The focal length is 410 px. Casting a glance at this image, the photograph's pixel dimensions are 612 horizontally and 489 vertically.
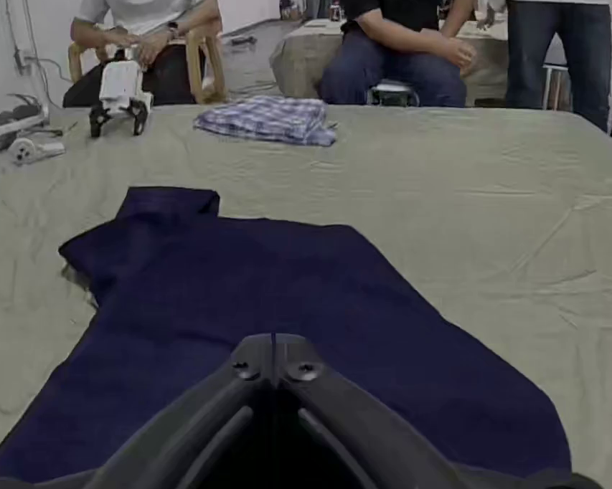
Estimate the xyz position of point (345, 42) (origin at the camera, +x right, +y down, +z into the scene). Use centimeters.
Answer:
(14.6, -68.9, 128.5)

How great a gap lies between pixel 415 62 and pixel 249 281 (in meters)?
1.05

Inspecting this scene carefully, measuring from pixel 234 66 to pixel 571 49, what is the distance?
3.64 m

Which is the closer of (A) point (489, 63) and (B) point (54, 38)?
(B) point (54, 38)

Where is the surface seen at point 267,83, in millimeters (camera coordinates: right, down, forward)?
(-335, -1407, 3374)

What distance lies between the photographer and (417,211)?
581 millimetres

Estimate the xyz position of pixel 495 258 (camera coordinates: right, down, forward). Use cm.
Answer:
(23.6, 2.5, 48.1)

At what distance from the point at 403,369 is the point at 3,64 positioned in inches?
85.22

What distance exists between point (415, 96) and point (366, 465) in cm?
128.8

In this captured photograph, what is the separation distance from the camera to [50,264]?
484mm

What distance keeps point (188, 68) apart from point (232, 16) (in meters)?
5.83

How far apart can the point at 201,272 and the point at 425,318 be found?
9.22 inches

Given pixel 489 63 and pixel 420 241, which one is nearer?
pixel 420 241

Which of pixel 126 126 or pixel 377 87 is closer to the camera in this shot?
pixel 126 126

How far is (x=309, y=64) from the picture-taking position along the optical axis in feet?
8.00

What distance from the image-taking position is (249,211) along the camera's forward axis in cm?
59.8

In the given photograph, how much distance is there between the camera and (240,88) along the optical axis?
10.665 feet

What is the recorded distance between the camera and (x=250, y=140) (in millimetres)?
849

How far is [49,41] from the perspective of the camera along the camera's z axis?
69.13 inches

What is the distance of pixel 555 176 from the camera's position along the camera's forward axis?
2.114ft

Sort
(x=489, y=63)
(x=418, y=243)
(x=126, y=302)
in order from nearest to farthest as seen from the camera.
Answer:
1. (x=126, y=302)
2. (x=418, y=243)
3. (x=489, y=63)

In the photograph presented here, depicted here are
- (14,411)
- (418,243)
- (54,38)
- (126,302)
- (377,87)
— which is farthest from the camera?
(54,38)

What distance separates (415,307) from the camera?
40.4 centimetres
